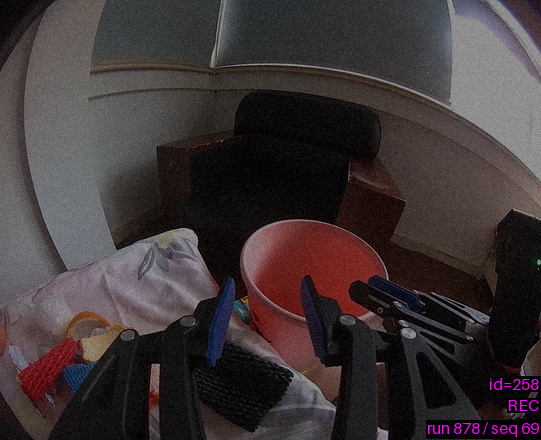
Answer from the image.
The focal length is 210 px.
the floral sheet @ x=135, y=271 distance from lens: 26.9cm
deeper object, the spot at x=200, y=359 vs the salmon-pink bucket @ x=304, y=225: The salmon-pink bucket @ x=304, y=225
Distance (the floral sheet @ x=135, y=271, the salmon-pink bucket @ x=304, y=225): 30.2cm
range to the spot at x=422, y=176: 98.2cm
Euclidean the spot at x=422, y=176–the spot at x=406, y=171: 11.6cm
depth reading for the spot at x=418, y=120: 82.3cm
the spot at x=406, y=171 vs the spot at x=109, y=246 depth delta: 27.9cm
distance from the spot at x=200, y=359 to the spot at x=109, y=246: 97.1cm
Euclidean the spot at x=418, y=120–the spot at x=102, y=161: 169.5cm
